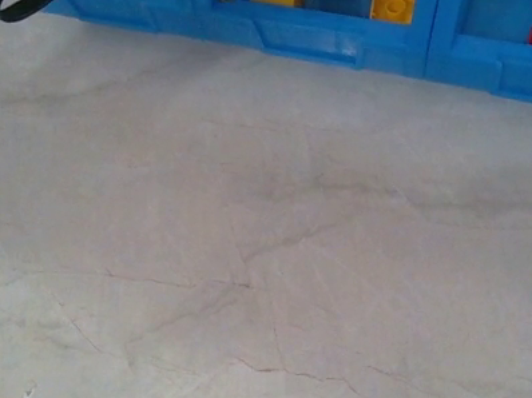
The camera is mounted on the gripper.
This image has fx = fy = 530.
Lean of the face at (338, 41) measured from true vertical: 6°
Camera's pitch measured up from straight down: 25°
